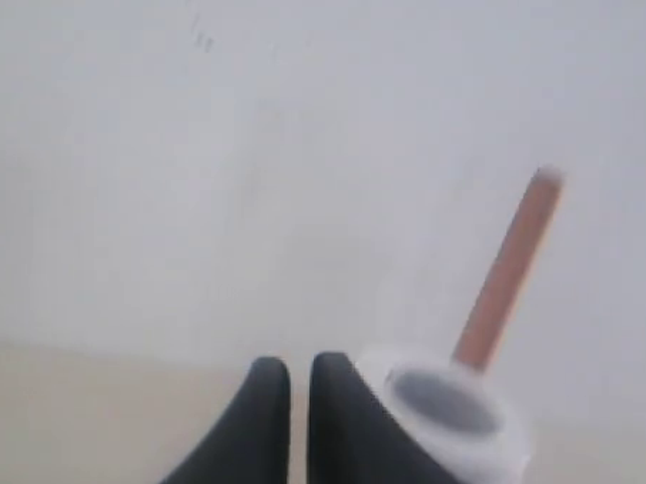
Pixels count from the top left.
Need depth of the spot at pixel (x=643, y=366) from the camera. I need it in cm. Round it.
88 cm

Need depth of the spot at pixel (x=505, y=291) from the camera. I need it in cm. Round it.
46 cm

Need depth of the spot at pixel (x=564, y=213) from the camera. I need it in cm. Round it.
76 cm

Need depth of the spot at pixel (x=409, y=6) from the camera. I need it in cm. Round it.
64 cm

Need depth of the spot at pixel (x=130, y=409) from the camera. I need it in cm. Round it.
65 cm

